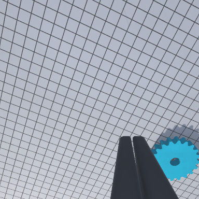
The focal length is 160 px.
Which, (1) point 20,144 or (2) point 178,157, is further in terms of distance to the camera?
(1) point 20,144

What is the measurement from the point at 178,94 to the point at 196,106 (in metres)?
0.024

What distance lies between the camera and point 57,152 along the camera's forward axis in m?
0.183

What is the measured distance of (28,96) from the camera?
162 mm

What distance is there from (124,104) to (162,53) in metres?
0.058

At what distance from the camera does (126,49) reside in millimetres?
138

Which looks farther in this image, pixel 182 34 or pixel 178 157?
pixel 178 157

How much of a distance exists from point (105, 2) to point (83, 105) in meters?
0.093

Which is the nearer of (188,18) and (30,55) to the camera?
(188,18)

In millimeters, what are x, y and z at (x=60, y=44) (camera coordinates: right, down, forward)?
(-34, -48, 142)

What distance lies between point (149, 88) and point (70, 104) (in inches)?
3.13

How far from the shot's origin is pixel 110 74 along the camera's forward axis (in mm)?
147

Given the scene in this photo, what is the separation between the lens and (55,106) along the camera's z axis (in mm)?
163

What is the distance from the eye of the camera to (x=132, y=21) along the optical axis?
13.0 cm

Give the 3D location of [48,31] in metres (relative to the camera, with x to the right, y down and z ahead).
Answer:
(-0.043, -0.058, 0.139)

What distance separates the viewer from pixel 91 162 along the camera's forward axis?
0.604ft

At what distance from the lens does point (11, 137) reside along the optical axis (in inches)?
7.10
